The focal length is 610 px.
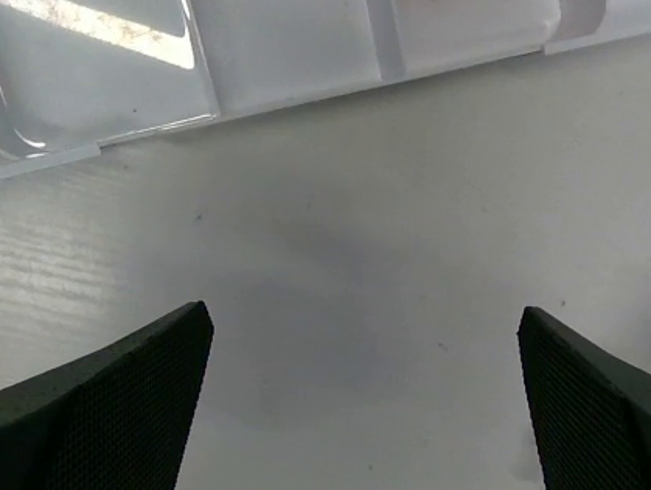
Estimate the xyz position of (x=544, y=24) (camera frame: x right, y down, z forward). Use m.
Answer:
(0.111, -0.111, 0.296)

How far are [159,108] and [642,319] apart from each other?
0.29 m

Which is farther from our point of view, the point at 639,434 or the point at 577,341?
the point at 577,341

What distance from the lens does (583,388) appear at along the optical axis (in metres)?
0.10

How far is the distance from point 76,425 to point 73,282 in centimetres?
20.0

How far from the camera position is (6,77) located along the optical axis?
0.822 ft

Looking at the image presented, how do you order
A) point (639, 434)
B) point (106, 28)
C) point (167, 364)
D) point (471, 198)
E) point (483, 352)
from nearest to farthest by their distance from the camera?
point (639, 434)
point (167, 364)
point (106, 28)
point (471, 198)
point (483, 352)

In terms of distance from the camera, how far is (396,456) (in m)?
0.33

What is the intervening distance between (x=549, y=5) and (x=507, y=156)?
0.08 meters

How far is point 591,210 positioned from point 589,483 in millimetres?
262

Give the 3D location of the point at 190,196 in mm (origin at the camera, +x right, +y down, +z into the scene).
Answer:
(-60, -22, 279)

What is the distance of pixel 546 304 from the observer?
0.33 m

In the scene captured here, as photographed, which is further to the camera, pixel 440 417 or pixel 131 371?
pixel 440 417

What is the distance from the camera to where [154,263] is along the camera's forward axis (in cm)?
28.2

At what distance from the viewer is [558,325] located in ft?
0.40

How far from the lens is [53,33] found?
9.89 inches

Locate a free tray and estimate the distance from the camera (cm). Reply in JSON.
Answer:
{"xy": [280, 5], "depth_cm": 26.7}

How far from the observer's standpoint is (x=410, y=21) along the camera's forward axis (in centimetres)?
28.0
